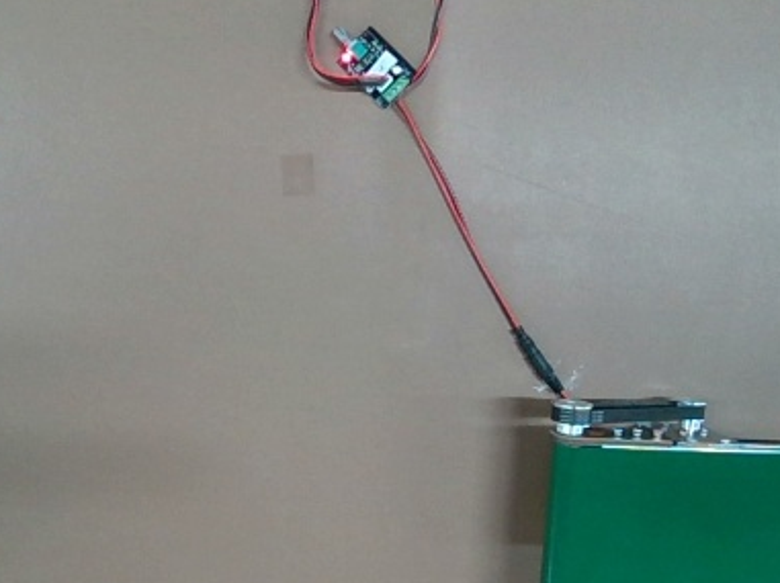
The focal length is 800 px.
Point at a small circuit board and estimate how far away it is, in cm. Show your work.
Position in the image: (365, 56)
Edges: (337, 28), (402, 93)
Span in pixels = √((402 − 337)² + (93 − 28)²) = 92 px
Actual span ≈ 6.6 cm
Depth = focal length × actual span ÷ span in pixels = 800 × 6.6 ÷ 92 = 57.4 cm
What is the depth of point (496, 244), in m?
0.594
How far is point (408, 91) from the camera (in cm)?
57.8
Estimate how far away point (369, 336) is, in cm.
59.9
